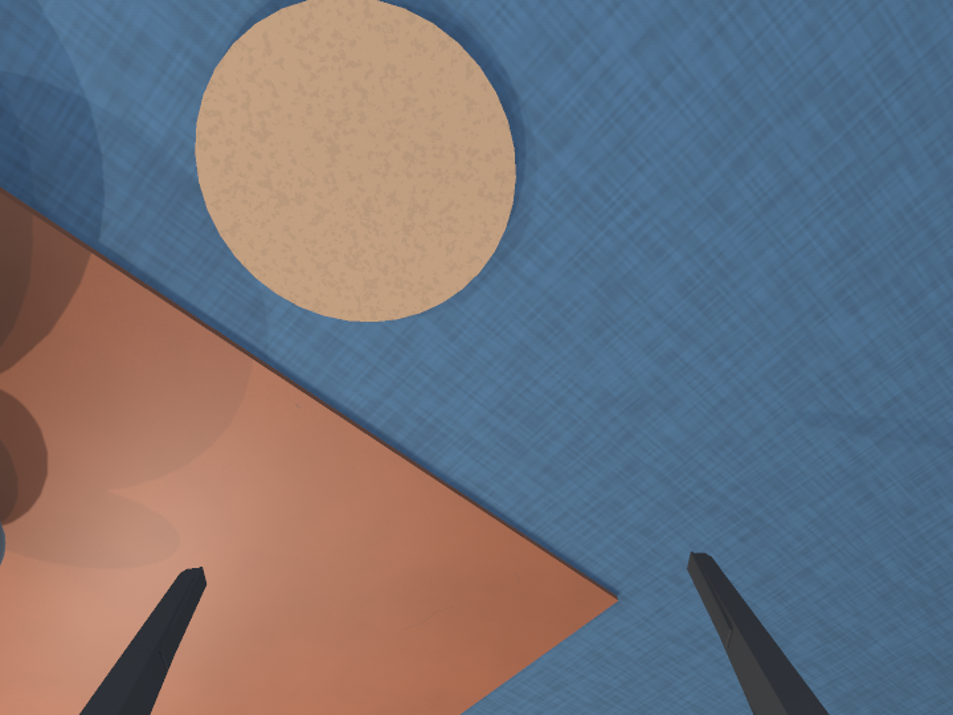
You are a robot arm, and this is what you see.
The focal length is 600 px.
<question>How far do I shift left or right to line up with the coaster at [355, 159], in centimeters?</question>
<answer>For the coaster at [355, 159]: 2.5 cm left.</answer>
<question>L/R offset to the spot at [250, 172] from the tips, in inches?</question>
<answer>Around 2.2 in left.</answer>
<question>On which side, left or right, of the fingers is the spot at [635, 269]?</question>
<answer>Confirmed: right.</answer>
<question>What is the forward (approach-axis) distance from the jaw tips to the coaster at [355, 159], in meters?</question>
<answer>About 0.091 m, forward only.</answer>
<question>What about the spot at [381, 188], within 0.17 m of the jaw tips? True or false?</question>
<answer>true</answer>
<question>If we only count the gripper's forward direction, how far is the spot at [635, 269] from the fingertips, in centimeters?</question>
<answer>Approximately 9.7 cm.</answer>
